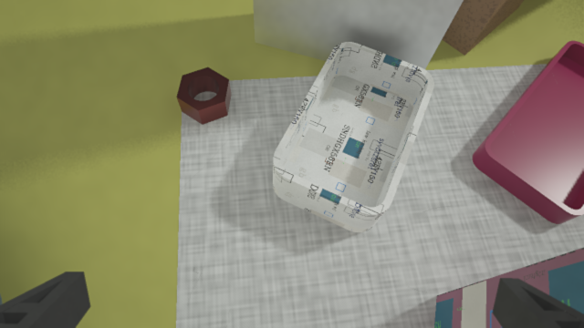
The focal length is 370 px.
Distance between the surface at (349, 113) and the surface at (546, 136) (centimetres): 14.0
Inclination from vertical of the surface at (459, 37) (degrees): 0
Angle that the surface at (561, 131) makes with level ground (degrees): 0
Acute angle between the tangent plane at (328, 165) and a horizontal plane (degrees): 0
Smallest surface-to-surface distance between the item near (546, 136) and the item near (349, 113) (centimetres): 4.5
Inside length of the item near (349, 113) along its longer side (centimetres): 10.5
